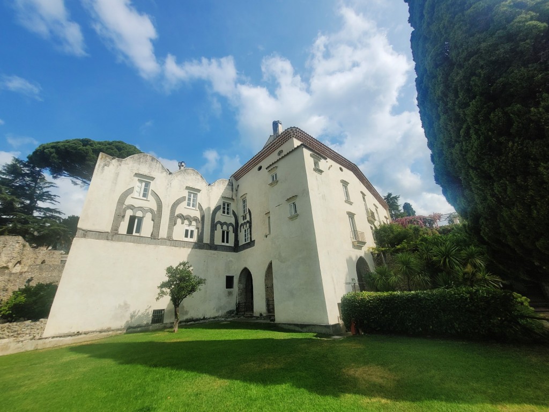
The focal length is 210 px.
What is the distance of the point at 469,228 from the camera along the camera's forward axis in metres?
7.40

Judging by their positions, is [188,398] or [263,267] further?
[263,267]

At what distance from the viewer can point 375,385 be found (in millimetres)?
4480

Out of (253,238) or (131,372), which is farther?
(253,238)

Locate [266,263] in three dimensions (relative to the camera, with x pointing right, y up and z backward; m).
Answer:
(-0.63, -4.64, -17.20)

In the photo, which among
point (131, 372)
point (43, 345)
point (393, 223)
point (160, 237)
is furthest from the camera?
point (393, 223)

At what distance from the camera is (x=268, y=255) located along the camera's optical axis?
1727cm

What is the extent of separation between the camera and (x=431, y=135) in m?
8.63

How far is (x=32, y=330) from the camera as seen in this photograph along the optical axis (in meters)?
12.2

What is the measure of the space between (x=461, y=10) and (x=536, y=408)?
9463mm

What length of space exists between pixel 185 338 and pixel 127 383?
19.3 feet

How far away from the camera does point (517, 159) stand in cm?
509

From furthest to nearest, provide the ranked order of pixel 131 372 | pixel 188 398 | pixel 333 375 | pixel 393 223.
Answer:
1. pixel 393 223
2. pixel 131 372
3. pixel 333 375
4. pixel 188 398

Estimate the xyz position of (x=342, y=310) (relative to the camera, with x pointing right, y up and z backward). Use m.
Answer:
(3.48, -5.31, -10.77)

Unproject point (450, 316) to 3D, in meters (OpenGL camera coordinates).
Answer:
(6.35, -3.99, -7.62)

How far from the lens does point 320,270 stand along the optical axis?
39.3 feet

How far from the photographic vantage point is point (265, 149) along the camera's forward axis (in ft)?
65.0

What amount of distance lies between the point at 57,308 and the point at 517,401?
19558mm

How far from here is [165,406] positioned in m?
4.00

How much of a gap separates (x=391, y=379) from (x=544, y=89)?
7340 mm

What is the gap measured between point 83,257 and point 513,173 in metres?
20.9

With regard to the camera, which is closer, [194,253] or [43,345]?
[43,345]

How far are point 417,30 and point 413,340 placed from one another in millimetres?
12106
